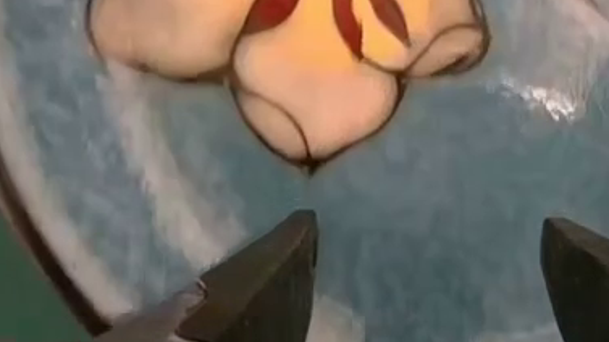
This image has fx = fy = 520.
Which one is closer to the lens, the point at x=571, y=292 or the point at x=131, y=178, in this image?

The point at x=571, y=292

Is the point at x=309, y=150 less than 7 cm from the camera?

No

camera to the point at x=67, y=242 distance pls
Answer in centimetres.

12.2 cm

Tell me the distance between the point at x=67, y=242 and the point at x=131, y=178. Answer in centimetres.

1.9 cm

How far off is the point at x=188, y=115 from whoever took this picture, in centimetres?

12.5 cm

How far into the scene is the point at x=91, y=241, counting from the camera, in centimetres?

12.2 cm

